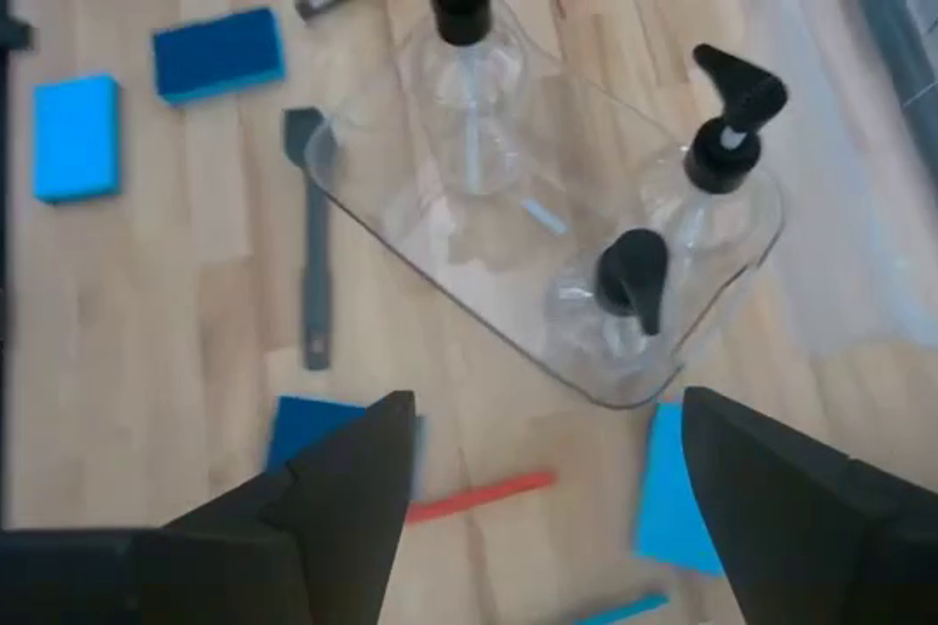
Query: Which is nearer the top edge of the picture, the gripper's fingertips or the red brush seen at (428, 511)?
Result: The gripper's fingertips.
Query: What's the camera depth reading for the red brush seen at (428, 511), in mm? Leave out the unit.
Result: 381
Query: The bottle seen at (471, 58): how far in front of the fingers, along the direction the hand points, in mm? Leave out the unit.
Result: 232
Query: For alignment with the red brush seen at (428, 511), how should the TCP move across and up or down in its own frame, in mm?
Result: left 59 and down 202
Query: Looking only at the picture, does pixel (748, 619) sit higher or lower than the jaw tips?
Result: Lower.
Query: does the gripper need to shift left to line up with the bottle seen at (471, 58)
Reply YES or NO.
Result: YES.
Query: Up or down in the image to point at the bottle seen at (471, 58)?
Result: up
